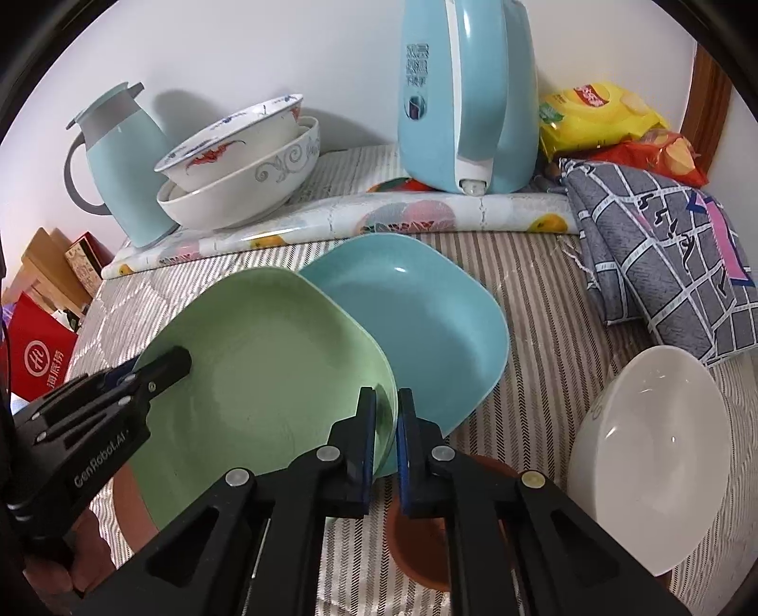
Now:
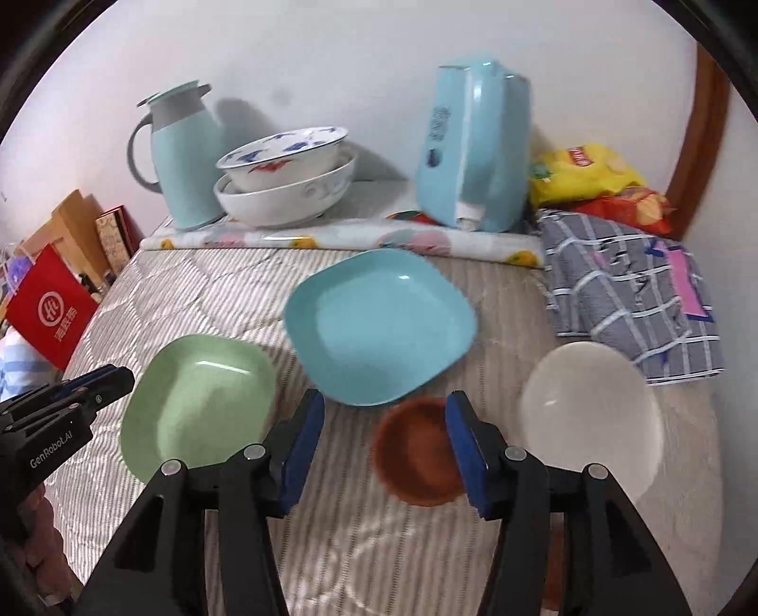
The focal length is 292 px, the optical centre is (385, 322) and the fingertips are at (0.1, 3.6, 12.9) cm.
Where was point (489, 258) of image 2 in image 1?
[506, 228]
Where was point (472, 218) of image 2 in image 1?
[478, 178]
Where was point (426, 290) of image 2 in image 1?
[433, 284]
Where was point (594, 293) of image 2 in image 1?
[650, 270]
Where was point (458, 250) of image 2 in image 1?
[465, 222]
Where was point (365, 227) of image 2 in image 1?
[340, 208]
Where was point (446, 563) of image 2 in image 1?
out of view
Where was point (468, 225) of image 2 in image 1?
[474, 187]
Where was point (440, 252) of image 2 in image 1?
[442, 227]
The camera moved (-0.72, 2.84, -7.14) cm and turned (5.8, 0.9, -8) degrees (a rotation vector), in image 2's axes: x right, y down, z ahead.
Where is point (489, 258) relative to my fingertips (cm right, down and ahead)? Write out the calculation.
Same point in image 1: (506, 228)
Lens distortion: too large to triangulate
Depth by eye ≈ 30.0 cm
Right of the camera ≈ 11.4 cm
Down from the camera ≈ -7.0 cm
Offset = (right, down, depth) - fingertips = (11.4, -7.0, 30.0) - (0.1, 3.6, 12.9) = (11.3, -10.6, 17.1) cm
Would the fingertips close on that exact spot? no
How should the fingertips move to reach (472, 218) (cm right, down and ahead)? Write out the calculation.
Same point in image 1: (478, 178)
Lens distortion: too large to triangulate
Depth by eye ≈ 30.3 cm
Right of the camera ≈ 9.8 cm
Down from the camera ≈ -11.7 cm
Offset = (right, down, depth) - fingertips = (9.8, -11.7, 30.3) - (0.1, 3.6, 12.9) = (9.7, -15.3, 17.4) cm
Would the fingertips close on that exact spot? no
